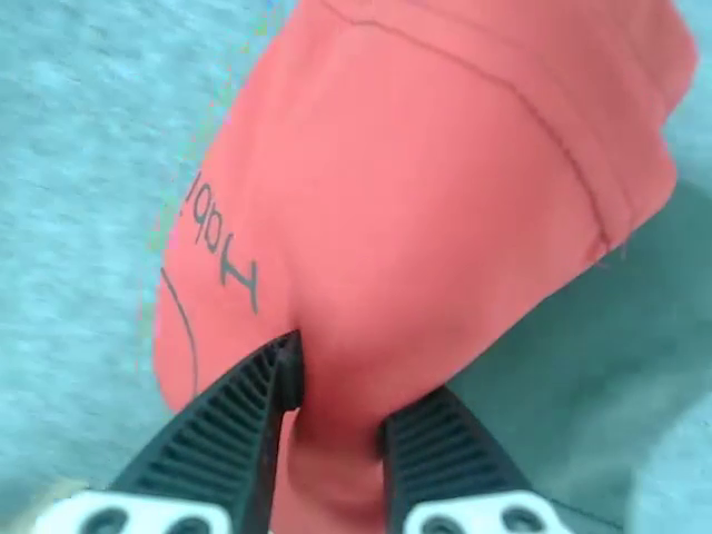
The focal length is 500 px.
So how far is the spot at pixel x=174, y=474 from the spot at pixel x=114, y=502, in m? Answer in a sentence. The estimated distance from the spot at pixel x=114, y=502 to the spot at pixel x=174, y=474 is 0.01 metres.
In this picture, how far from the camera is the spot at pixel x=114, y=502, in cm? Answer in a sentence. Looking through the camera, the spot at pixel x=114, y=502 is about 7 centimetres away.
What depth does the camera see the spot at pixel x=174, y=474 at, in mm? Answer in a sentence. The spot at pixel x=174, y=474 appears at a camera distance of 82 millimetres.
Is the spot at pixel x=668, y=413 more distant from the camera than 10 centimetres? yes
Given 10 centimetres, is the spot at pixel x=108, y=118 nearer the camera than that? no
